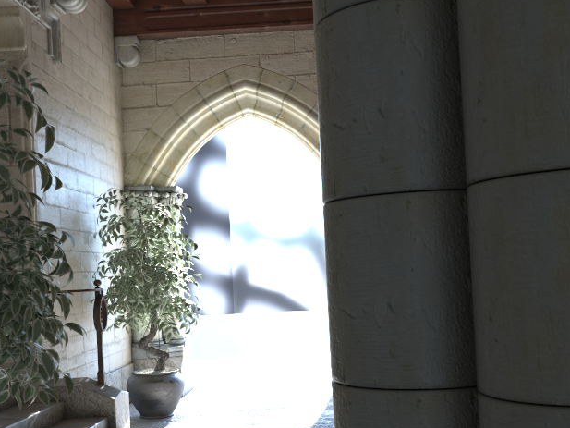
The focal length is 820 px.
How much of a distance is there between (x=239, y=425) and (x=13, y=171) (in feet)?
6.87

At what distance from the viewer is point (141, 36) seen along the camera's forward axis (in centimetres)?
674

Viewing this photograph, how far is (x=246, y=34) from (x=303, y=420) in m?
3.21

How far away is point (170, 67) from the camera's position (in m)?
6.81

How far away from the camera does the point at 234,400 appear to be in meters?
6.28

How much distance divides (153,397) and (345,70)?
16.0 feet

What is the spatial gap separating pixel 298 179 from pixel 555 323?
778 cm

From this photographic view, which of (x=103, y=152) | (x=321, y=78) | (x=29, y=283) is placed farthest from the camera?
(x=103, y=152)

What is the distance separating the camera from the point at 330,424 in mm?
5085

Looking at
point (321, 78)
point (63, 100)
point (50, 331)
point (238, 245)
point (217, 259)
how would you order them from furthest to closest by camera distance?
point (217, 259) → point (238, 245) → point (63, 100) → point (50, 331) → point (321, 78)

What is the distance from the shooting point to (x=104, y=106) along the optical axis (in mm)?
6318

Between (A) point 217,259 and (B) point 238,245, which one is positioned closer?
(B) point 238,245

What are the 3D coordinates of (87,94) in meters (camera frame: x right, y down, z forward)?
(-1.40, -0.84, 5.88)

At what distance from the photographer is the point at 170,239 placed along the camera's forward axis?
5878 millimetres

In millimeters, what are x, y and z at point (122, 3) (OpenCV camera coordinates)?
(-1280, -1657, 6581)

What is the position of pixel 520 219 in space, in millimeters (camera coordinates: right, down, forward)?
(238, 6, 821)

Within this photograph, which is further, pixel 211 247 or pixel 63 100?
pixel 211 247

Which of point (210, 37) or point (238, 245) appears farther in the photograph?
point (238, 245)

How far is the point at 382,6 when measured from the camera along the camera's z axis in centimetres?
98

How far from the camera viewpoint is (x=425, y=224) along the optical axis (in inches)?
37.4

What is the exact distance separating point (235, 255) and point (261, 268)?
311 mm

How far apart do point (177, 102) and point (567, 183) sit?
6.17m

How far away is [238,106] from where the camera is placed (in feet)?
22.7
